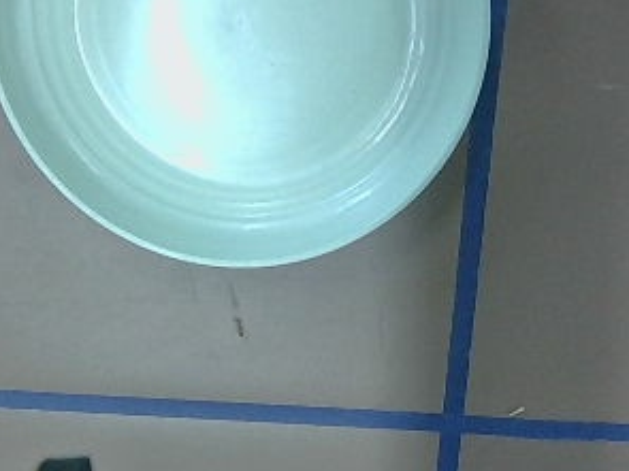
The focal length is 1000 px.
Between the surface at (197, 79) and the surface at (252, 427), the one closer to the camera is the surface at (197, 79).
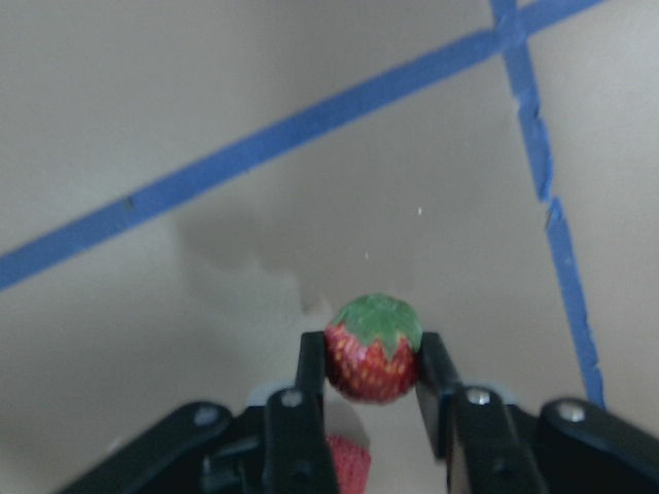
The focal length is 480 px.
Between the surface at (123, 302) and the surface at (317, 402), the one closer to the camera is the surface at (317, 402).
